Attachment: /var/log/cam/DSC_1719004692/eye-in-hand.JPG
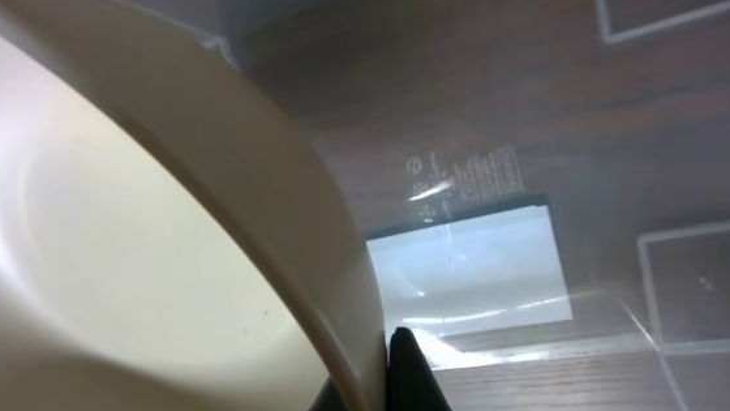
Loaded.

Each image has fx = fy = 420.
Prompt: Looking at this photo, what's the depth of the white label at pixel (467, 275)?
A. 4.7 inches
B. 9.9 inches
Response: B

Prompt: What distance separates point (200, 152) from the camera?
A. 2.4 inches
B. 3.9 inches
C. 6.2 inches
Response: A

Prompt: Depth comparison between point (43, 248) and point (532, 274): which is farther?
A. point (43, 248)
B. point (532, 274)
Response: B

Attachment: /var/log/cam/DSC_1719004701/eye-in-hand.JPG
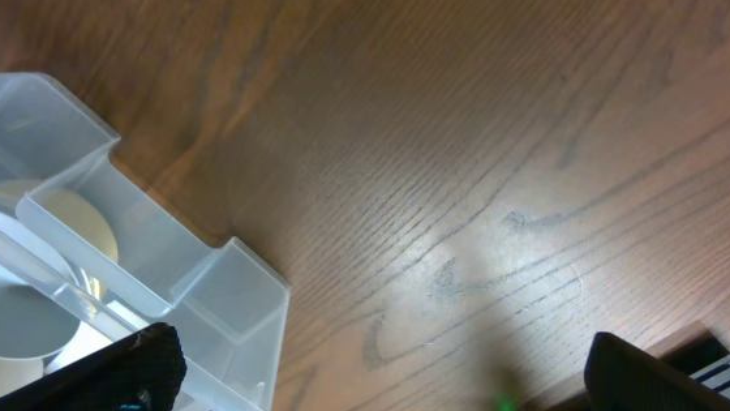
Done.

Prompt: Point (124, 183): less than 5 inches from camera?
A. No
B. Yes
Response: A

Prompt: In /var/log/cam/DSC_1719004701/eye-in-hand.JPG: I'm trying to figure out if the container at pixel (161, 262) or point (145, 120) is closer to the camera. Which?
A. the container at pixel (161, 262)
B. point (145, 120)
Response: B

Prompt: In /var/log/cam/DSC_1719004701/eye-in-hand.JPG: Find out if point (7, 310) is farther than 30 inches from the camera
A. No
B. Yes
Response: A

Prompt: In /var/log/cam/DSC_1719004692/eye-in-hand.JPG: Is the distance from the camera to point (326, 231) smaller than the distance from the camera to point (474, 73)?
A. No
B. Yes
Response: B

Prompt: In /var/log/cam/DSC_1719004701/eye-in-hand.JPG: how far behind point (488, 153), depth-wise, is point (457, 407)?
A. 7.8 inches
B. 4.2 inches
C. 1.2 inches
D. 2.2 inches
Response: B

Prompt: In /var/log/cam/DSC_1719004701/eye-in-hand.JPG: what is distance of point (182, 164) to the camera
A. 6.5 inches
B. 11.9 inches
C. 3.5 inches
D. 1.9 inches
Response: B

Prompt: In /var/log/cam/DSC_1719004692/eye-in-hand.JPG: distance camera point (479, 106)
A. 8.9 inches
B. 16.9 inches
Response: A

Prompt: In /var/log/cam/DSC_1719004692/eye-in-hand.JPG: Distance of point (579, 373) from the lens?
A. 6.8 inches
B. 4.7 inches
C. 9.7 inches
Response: C

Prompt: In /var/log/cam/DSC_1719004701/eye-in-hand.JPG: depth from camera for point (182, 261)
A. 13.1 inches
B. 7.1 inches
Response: A

